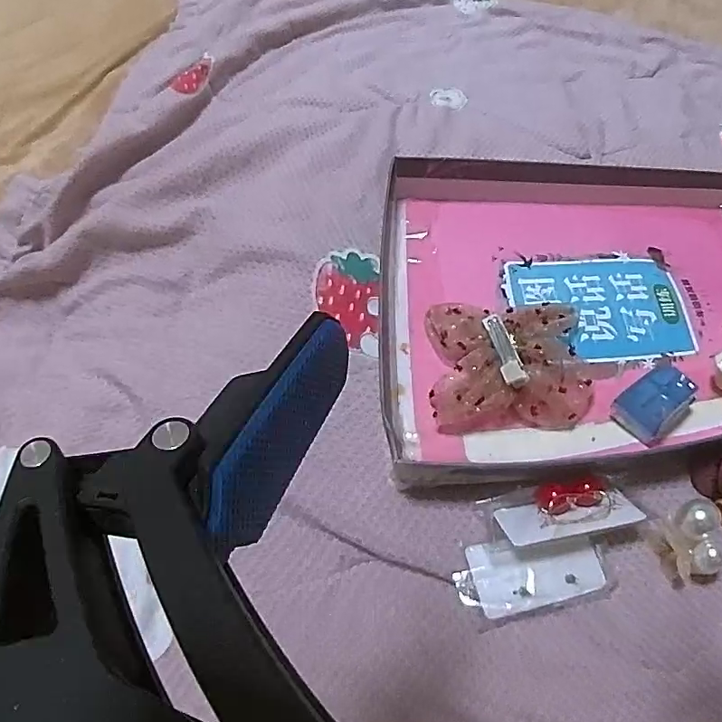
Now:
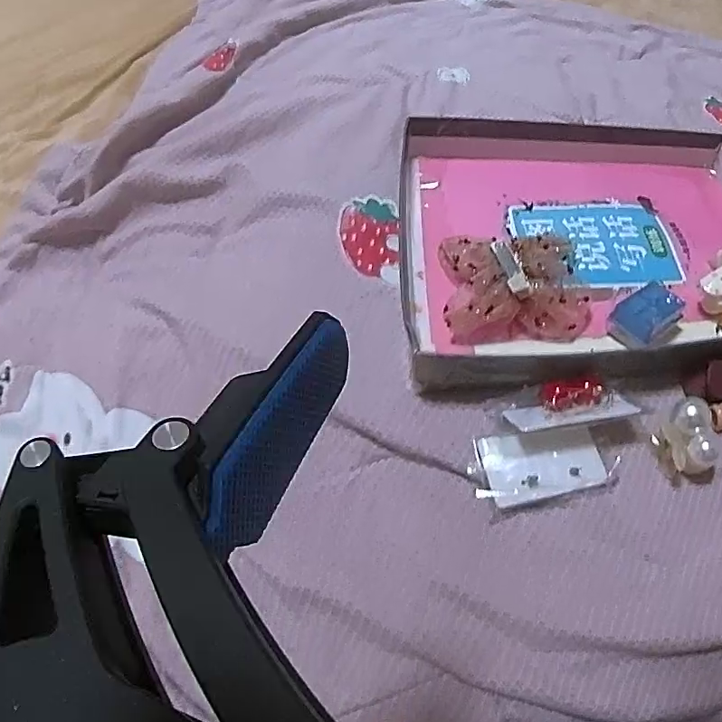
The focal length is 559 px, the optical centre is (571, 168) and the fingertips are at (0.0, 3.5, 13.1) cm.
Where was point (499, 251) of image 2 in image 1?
[493, 330]
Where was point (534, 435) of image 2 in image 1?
[528, 548]
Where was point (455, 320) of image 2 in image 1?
[442, 409]
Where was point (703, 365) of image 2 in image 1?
[715, 457]
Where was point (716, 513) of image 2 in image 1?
[719, 613]
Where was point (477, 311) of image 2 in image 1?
[466, 402]
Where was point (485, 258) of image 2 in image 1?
[476, 336]
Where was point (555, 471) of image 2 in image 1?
[550, 579]
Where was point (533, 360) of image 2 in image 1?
[528, 466]
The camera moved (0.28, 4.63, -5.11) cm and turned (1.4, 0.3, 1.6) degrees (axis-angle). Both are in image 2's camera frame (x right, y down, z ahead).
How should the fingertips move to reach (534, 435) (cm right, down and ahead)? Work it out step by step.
Match in image 1: (528, 548)
Lens distortion: too large to triangulate
Depth by eye ≈ 27.8 cm
Right of the camera ≈ -2.0 cm
Down from the camera ≈ 14.5 cm
From the fingertips = (right, down, depth) - fingertips = (-2.0, 14.5, 27.8) - (0.0, 3.5, 13.1) = (-2.0, 11.0, 14.7) cm
Between the fingers? no
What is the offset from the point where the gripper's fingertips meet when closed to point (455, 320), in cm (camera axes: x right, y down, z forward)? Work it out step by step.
Match in image 1: (442, 409)
Lens distortion: too large to triangulate
Depth by eye ≈ 31.5 cm
Right of the camera ≈ -6.8 cm
Down from the camera ≈ 9.0 cm
From the fingertips = (right, down, depth) - fingertips = (-6.8, 9.0, 31.5) - (0.0, 3.5, 13.1) = (-6.8, 5.5, 18.4) cm
Between the fingers? no
